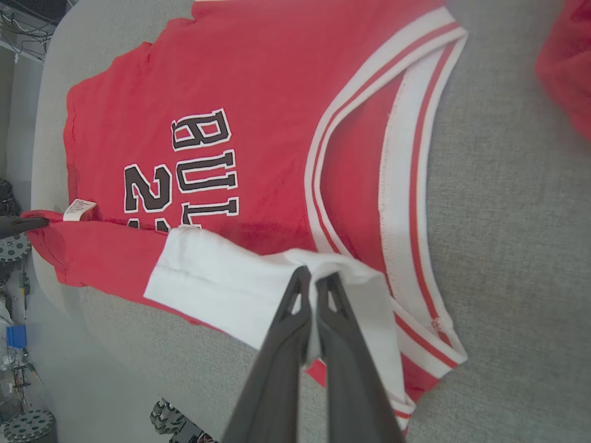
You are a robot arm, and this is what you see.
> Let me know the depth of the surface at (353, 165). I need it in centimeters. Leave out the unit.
16.5
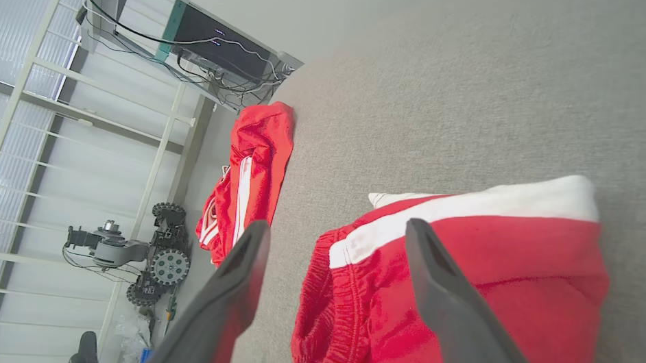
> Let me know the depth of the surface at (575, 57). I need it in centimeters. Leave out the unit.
19.0
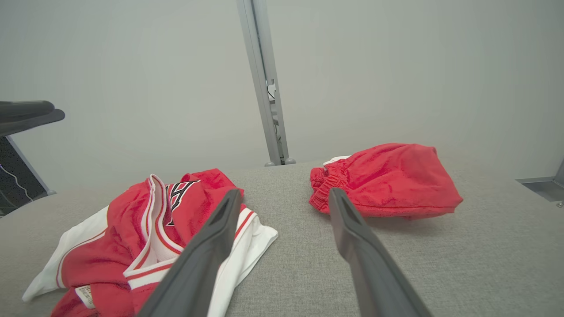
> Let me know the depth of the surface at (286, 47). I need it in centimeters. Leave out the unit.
60.5
